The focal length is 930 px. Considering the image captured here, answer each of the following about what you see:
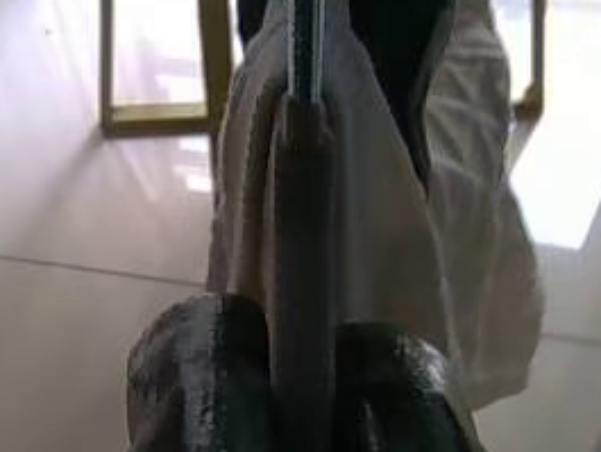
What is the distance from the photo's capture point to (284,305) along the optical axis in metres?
0.081

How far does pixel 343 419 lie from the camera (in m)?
0.075

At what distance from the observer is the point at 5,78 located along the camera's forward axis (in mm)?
1137

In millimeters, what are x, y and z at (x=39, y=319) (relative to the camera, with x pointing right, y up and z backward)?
(-269, -97, -912)

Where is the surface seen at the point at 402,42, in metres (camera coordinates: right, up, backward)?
(0.017, 0.032, -0.163)

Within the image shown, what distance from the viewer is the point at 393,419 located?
7.2 centimetres

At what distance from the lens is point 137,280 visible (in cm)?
94.1

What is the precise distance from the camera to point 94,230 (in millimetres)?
981

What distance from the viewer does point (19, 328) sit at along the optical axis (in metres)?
0.905

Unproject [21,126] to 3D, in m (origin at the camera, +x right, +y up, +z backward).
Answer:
(-0.340, 0.120, -1.082)

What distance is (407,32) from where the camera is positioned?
163mm

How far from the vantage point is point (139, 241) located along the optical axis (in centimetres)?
97.0

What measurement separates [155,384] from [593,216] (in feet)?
3.256
